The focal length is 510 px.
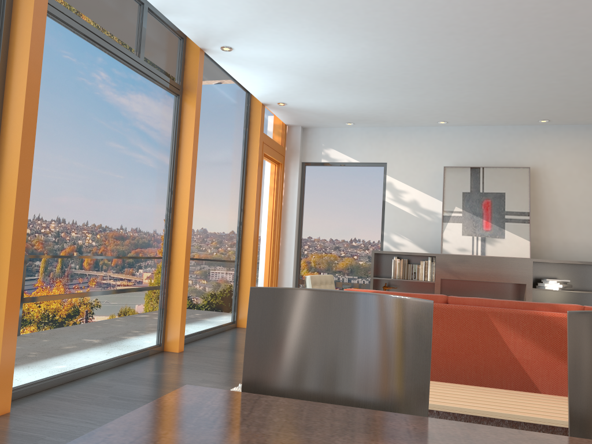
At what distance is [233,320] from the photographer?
7.00 meters

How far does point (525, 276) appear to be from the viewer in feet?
22.4

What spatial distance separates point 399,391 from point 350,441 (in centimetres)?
34

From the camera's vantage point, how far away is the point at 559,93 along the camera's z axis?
6.17 meters

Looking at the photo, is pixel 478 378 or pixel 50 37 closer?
pixel 478 378

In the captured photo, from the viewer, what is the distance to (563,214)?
7.40m

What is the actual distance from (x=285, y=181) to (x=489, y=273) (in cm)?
344

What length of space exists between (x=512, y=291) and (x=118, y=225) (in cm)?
515

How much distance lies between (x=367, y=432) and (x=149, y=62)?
4486 millimetres

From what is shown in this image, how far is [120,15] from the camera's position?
14.3 feet

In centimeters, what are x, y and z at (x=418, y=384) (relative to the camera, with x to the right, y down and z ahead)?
(30, 40, 124)

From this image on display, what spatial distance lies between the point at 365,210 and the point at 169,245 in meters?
3.89

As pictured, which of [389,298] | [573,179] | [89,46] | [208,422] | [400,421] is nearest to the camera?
[208,422]

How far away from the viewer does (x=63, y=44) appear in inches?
146

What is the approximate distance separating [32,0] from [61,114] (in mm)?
805

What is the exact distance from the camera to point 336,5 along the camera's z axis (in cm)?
429

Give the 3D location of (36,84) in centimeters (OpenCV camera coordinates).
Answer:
(-164, -84, 324)

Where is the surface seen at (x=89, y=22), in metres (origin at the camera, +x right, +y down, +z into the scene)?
(-1.60, -1.51, 3.99)

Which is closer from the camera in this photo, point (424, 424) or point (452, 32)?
point (424, 424)

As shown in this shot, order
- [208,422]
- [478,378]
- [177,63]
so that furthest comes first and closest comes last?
1. [177,63]
2. [478,378]
3. [208,422]

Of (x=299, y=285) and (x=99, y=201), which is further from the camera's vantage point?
(x=299, y=285)

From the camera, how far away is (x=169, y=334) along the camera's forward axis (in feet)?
17.0

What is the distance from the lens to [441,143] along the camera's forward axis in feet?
26.1
